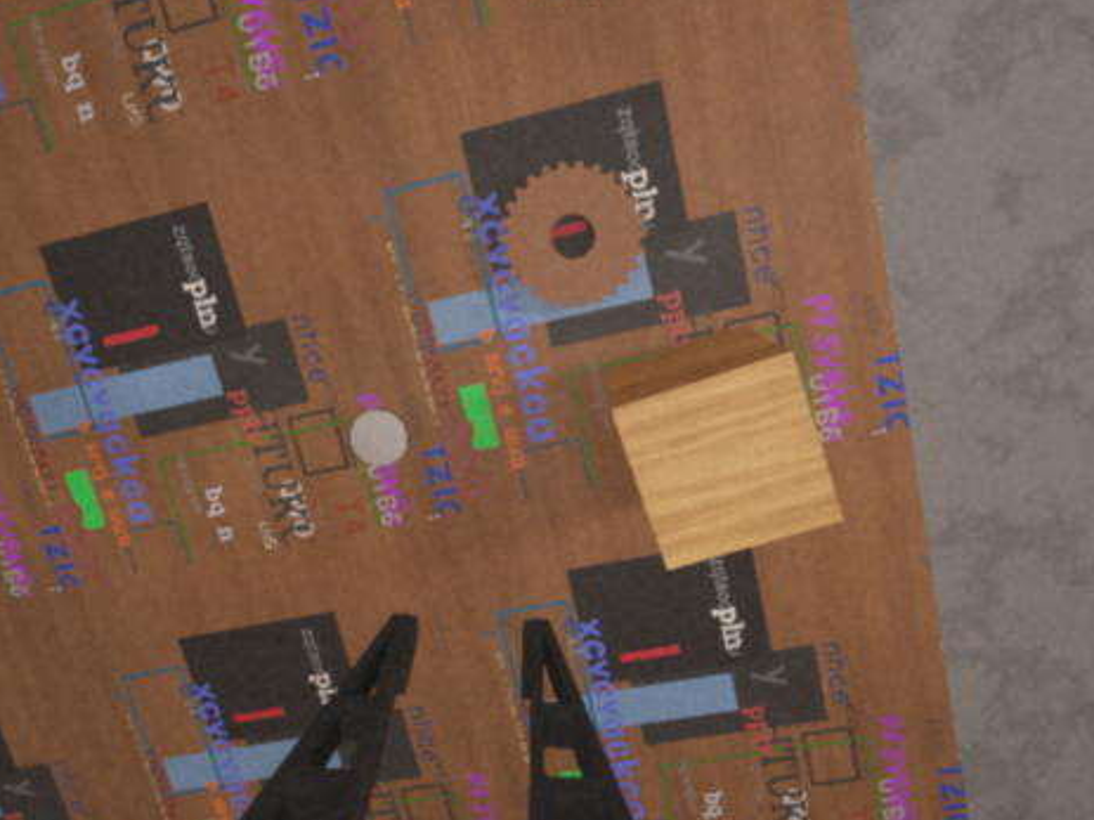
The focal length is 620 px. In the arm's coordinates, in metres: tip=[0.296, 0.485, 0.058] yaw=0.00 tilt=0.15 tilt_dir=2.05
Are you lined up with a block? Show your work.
Block: at (721, 445)
Spot straight below the gripper: (518, 458)
Gap right in the picture ≈ 0.058 m
Gap up in the picture ≈ 0.025 m
Picture right, in the arm's axes = (cos(yaw), sin(yaw)) = (cos(0.00), sin(0.00)) = (1.000, 0.000)
Picture up, in the arm's axes = (-sin(yaw), cos(yaw)) = (0.000, 1.000)
Move = gap right · picture right + gap up · picture up = 0.058 · (1.000, 0.000) + 0.025 · (0.000, 1.000) = (0.058, 0.025) m
Target = tip + move = (0.296, 0.485) + (0.058, 0.025) = (0.354, 0.510) m
Distance to move = √(0.058² + 0.025²) = 0.063 m
Lined up (within 0.02 m)? 0.063 ≥ 0.02, so no
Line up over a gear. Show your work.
Gear: at (603, 218)
Spot straight below the gripper: (518, 458)
Gap right in the picture ≈ 0.026 m
Gap up in the picture ≈ 0.084 m
Picture right, in the arm's axes = (cos(yaw), sin(yaw)) = (cos(0.00), sin(0.00)) = (1.000, 0.000)
Picture up, in the arm's axes = (-sin(yaw), cos(yaw)) = (0.000, 1.000)
Move = gap right · picture right + gap up · picture up = 0.026 · (1.000, 0.000) + 0.084 · (0.000, 1.000) = (0.026, 0.084) m
Target = tip + move = (0.296, 0.485) + (0.026, 0.084) = (0.322, 0.569) m
Distance to move = √(0.026² + 0.084²) = 0.088 m
Lined up before the move (within 0.02 m)? 0.088 ≥ 0.02, so no
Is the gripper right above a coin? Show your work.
Coin: at (379, 438)
Spot straight below the gripper: (518, 458)
Gap right in the picture ≈ -0.050 m
Gap up in the picture ≈ 0.005 m
Picture right, in the arm's axes = (cos(yaw), sin(yaw)) = (cos(0.00), sin(0.00)) = (1.000, 0.000)
Picture up, in the arm's axes = (-sin(yaw), cos(yaw)) = (0.000, 1.000)
Move = gap right · picture right + gap up · picture up = -0.050 · (1.000, 0.000) + 0.005 · (0.000, 1.000) = (-0.050, 0.005) m
Target = tip + move = (0.296, 0.485) + (-0.050, 0.005) = (0.246, 0.490) m
Distance to move = √((-0.050)² + 0.005²) = 0.050 m
Lined up (within 0.02 m)? 0.050 ≥ 0.02, so no
